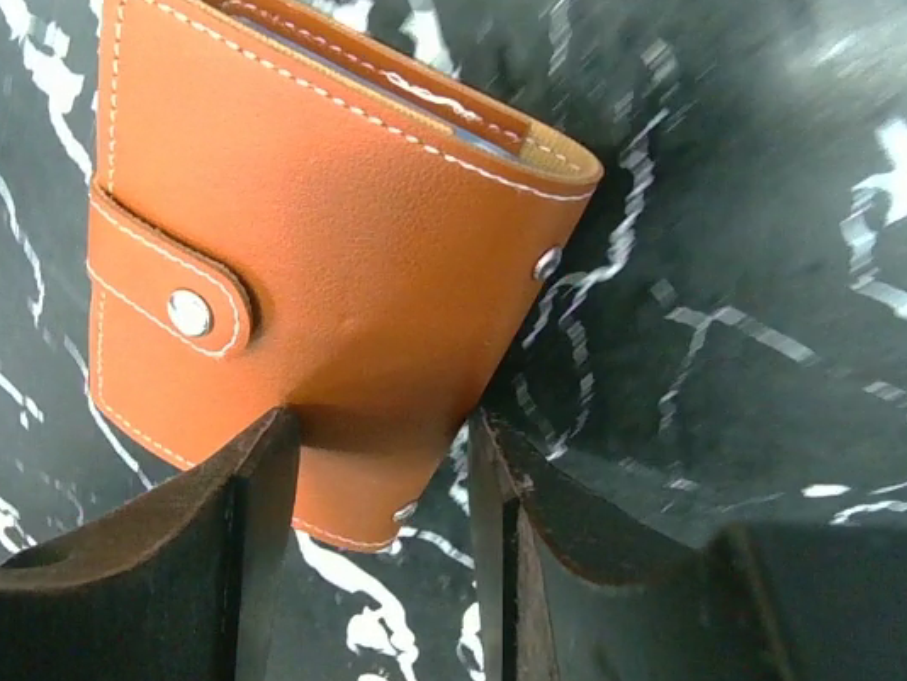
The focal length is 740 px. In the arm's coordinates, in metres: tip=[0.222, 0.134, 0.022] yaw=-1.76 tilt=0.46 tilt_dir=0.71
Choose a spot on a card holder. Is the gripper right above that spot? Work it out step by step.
Card holder: at (338, 206)
Spot straight below the gripper: (378, 424)
Gap right in the picture: about -0.001 m
Gap up in the picture: about 0.051 m
Picture right, in the arm's axes = (cos(yaw), sin(yaw)) = (cos(-1.76), sin(-1.76)) = (-0.188, -0.982)
Picture up, in the arm's axes = (-sin(yaw), cos(yaw)) = (0.982, -0.188)
Move = gap right * picture right + gap up * picture up = -0.001 * (-0.188, -0.982) + 0.051 * (0.982, -0.188) = (0.050, -0.009) m
Target = tip + move = (0.222, 0.134) + (0.050, -0.009) = (0.272, 0.125) m
Length of the move = sqrt(0.050^2 + (-0.009)^2) = 0.051 m
Lined up (within 0.02 m)? 0.051 >= 0.02, so no
